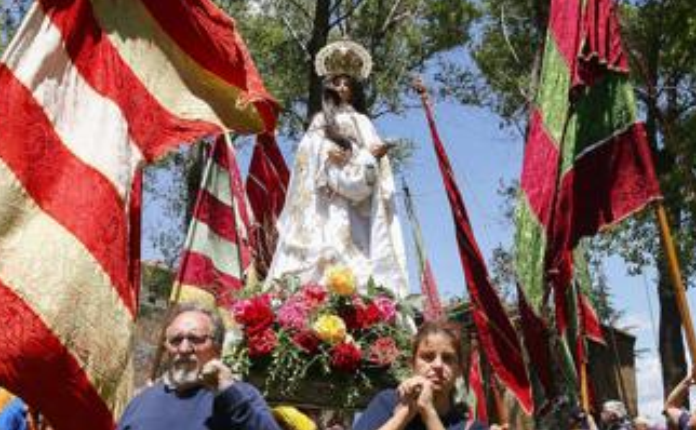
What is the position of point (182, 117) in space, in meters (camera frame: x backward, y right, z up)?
(-6.90, -1.24, 0.73)

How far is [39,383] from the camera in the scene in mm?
5639

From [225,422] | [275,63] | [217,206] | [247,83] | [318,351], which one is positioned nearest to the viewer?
[225,422]

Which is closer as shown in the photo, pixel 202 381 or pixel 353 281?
pixel 202 381

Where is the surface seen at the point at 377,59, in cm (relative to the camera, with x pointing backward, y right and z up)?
(-2681, 85, 454)

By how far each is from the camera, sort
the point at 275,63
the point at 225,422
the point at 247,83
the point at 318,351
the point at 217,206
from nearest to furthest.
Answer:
the point at 225,422 < the point at 318,351 < the point at 247,83 < the point at 217,206 < the point at 275,63

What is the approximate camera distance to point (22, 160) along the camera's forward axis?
6.11 metres

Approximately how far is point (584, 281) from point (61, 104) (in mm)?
7432

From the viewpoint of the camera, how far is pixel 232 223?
10668 mm

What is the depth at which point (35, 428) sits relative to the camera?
370 inches

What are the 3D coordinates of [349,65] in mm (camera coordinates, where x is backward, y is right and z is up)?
(-8227, 8, 1335)

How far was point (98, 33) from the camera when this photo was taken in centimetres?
674

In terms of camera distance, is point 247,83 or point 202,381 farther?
point 247,83

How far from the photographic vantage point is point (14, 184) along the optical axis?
6.01 m

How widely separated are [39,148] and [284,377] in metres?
2.26

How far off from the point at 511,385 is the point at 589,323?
7.86 feet

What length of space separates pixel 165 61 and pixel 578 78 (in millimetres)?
3278

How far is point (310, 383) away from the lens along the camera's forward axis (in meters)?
6.04

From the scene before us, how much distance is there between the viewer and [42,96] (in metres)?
6.31

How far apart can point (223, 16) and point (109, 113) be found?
131 cm

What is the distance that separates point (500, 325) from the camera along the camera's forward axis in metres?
8.45

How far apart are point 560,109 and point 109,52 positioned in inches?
143

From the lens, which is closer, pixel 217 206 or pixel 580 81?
pixel 580 81
